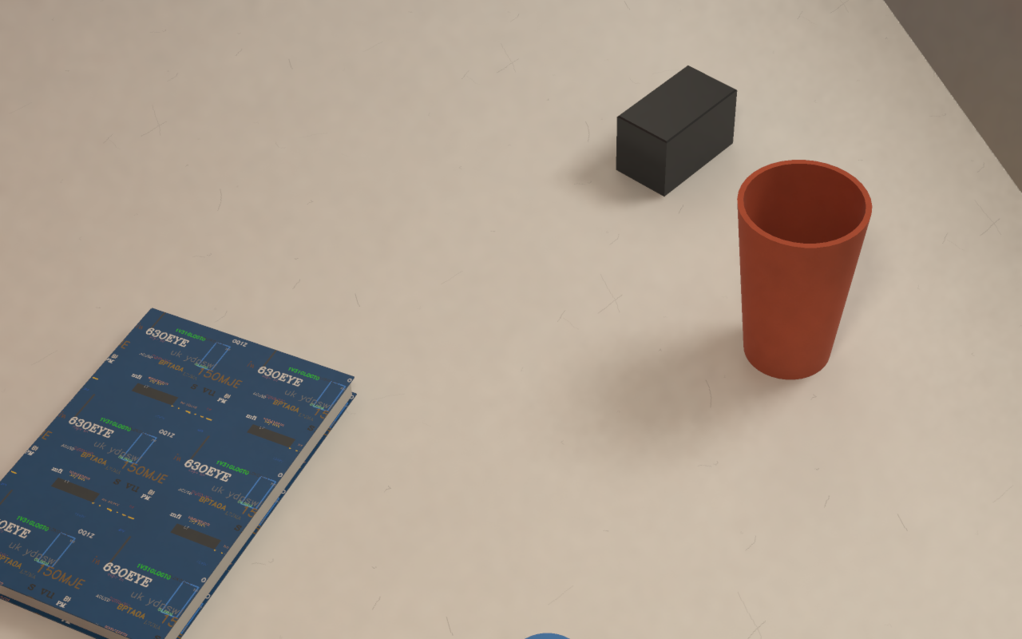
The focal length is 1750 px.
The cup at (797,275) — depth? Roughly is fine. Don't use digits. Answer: Eighty-five centimetres
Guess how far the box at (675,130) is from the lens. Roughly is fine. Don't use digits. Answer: Ninety-nine centimetres
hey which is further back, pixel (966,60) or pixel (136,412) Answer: Pixel (966,60)
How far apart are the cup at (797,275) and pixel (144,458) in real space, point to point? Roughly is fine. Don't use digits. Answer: Thirty-three centimetres
